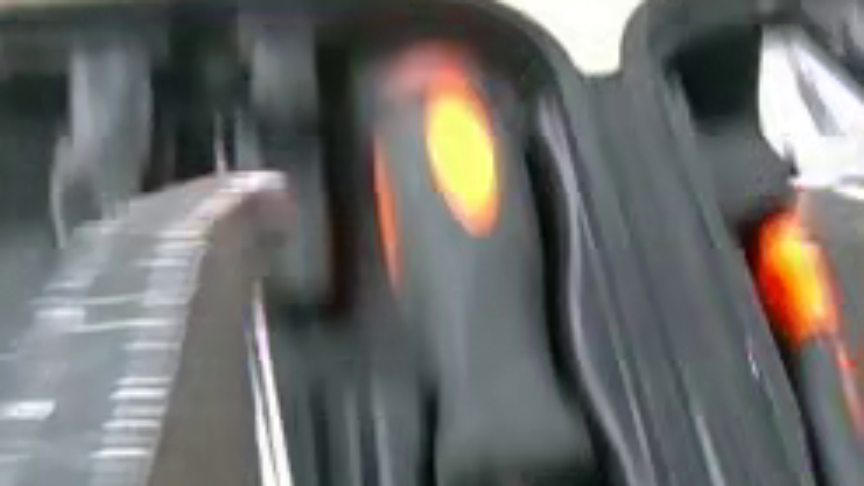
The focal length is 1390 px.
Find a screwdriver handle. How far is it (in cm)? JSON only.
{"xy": [459, 246], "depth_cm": 21.7}
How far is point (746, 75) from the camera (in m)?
0.26
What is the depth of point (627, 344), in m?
0.20
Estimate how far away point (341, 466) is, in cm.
19.5
